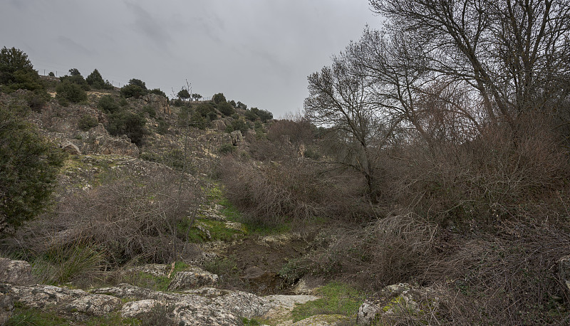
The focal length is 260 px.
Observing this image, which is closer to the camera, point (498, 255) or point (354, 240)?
point (498, 255)

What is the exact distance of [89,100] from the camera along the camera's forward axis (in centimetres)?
2362

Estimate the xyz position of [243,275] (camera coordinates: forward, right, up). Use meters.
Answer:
(7.39, -1.16, -3.15)

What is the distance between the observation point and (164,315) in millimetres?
2371

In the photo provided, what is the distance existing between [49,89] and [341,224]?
28665mm

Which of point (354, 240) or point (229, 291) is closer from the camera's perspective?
point (229, 291)

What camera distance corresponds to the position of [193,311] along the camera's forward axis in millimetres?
2707

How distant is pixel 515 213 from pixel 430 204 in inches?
55.9

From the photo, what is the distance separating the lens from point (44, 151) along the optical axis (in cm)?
576

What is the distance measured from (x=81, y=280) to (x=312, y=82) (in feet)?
36.2

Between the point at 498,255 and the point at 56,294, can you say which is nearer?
the point at 56,294

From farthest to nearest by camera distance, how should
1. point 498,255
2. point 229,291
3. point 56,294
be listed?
point 229,291, point 498,255, point 56,294

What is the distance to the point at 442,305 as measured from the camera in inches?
117

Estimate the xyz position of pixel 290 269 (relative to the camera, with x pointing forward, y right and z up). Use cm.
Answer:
(729, 15, -293)

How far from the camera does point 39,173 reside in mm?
5629

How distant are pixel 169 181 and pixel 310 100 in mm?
7351

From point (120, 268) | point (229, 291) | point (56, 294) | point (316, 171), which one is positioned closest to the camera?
point (56, 294)

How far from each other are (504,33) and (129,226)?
10.8m

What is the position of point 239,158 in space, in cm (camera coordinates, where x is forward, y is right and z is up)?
(1391, -238, 24)

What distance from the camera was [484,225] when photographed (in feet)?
15.7

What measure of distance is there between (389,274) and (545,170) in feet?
11.3

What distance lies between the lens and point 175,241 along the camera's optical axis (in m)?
6.80

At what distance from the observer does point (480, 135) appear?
5.64 meters
